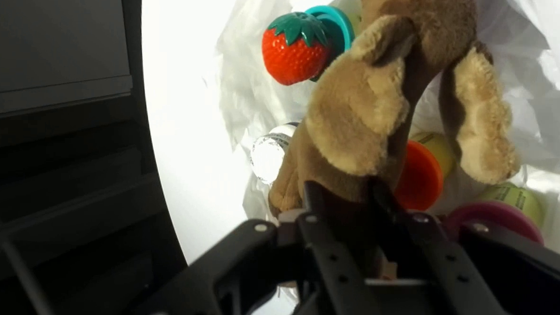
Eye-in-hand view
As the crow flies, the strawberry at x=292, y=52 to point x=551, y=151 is 6.4 in.
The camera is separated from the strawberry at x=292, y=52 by 8.3 in.
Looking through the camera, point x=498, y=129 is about 5.2 in away.
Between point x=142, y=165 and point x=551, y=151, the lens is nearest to point x=551, y=151.
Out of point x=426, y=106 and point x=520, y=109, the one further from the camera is point x=426, y=106.
